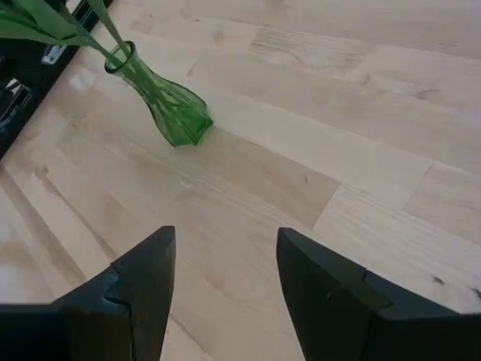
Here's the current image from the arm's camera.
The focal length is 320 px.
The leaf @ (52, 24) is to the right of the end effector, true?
no

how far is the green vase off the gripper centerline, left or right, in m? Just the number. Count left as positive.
+0.031

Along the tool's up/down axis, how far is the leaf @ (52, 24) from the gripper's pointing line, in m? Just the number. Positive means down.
-0.083

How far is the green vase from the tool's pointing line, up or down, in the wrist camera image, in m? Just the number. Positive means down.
-0.011

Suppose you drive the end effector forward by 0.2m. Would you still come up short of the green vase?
yes

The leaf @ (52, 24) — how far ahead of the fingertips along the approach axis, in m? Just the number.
0.186

